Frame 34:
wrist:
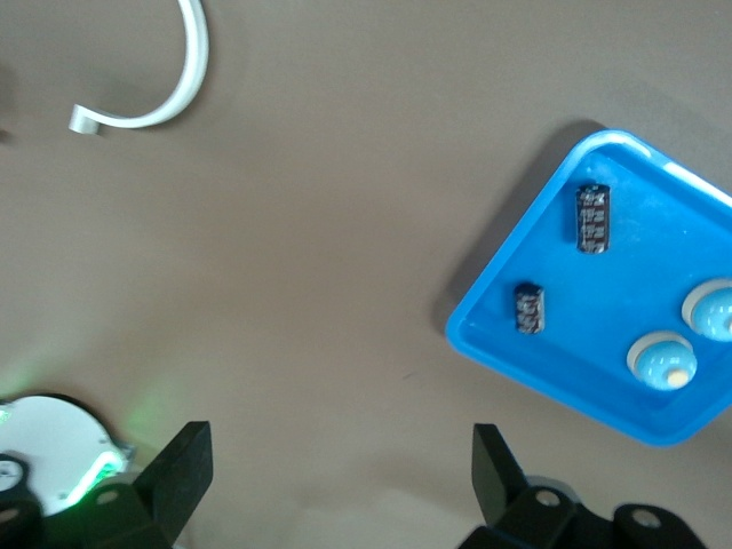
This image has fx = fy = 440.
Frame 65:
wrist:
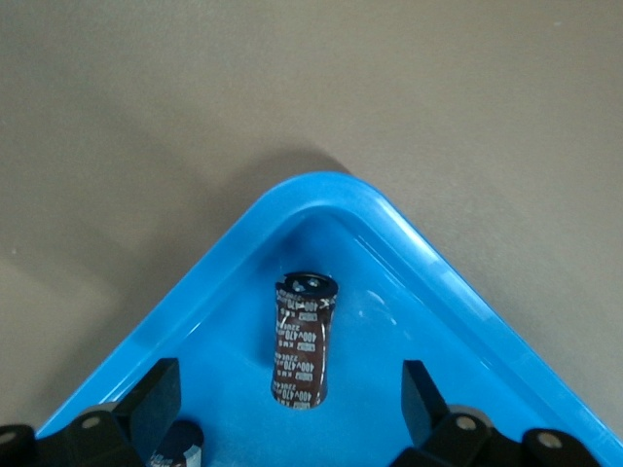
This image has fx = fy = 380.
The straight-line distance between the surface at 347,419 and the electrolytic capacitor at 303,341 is 8.2 cm.
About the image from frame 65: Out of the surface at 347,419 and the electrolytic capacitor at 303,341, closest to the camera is the electrolytic capacitor at 303,341.
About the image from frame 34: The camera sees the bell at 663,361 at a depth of 46.6 cm.
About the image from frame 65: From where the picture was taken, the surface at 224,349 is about 20.2 cm away.
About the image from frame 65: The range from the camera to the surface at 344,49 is 16.3 cm.
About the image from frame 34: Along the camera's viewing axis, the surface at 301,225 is 46.2 cm out.
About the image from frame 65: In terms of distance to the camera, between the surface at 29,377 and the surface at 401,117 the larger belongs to the surface at 29,377.
